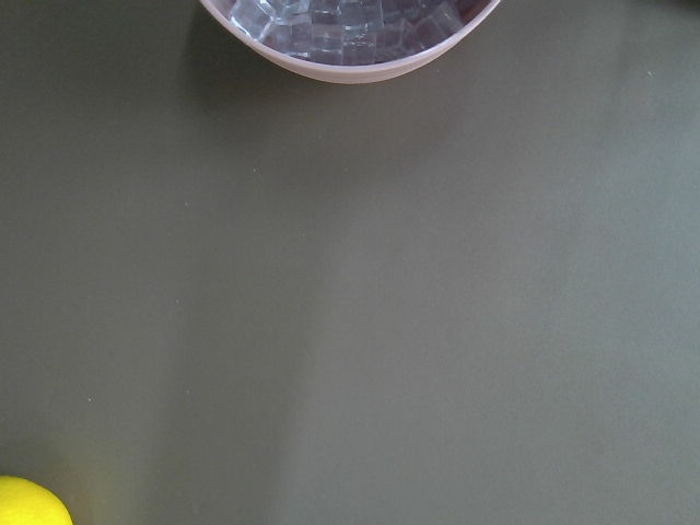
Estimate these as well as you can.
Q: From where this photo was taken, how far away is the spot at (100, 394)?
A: 0.364 m.
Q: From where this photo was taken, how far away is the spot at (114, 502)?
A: 0.363 m.
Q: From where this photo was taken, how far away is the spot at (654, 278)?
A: 0.355 m.
